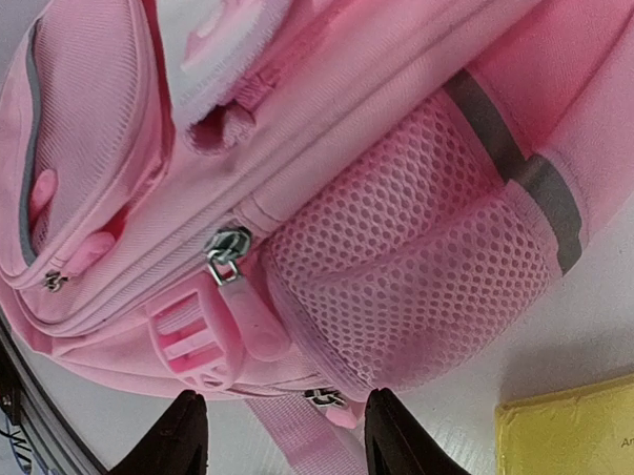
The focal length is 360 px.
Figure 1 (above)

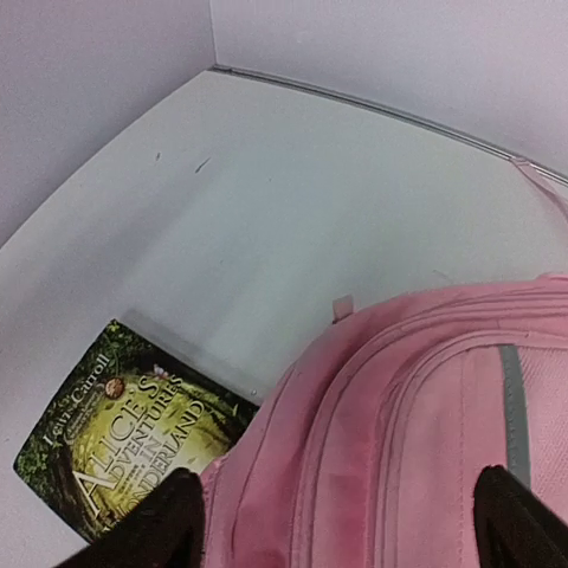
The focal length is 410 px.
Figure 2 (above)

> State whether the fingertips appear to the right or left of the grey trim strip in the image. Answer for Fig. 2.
Left.
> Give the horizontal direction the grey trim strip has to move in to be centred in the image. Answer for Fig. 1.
Left.
